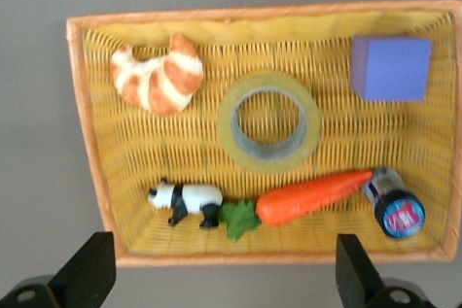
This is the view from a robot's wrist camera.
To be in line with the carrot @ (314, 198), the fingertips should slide 8.6 centimetres to the right.
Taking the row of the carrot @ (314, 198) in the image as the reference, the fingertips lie below it.
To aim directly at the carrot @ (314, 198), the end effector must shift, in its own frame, down.
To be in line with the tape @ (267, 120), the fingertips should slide 3.2 centimetres to the right.
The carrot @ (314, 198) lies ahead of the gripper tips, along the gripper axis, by 27.3 centimetres.
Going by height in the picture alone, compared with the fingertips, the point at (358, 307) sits lower.
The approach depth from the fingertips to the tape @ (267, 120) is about 29.0 centimetres.
